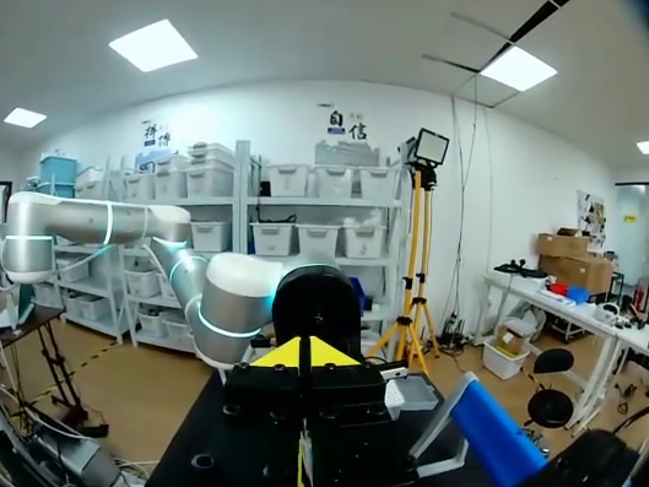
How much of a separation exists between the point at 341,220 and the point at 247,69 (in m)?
1.69

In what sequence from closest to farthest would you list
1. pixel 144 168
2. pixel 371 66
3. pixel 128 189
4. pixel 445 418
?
pixel 445 418 < pixel 128 189 < pixel 371 66 < pixel 144 168

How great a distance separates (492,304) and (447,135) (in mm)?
1893

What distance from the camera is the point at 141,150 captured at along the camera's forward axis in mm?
2183

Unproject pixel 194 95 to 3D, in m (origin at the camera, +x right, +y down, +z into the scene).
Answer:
(-1.353, -1.596, 2.171)

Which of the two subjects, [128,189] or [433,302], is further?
[433,302]

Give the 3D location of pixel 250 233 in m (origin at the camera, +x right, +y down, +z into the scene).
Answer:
(-0.559, -0.076, 1.916)

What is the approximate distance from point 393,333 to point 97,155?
3.76 m

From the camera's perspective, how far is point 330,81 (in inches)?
86.92

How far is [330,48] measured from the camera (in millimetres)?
1674

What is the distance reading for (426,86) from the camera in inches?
84.82

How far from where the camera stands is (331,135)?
226.0cm

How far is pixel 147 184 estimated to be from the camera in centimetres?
173.7

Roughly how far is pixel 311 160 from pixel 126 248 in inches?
73.36

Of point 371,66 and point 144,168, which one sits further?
point 144,168

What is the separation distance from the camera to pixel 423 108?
225.8cm

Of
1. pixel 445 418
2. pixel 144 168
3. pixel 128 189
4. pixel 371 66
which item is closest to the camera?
pixel 445 418

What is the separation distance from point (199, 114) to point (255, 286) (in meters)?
2.61

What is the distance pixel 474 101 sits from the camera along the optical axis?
2.25m

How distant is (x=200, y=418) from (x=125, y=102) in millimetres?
3339

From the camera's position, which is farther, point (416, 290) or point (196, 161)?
point (416, 290)

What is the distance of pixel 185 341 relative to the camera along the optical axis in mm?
1857

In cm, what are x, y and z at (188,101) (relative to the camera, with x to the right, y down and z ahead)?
(-142.1, -153.1, 217.4)
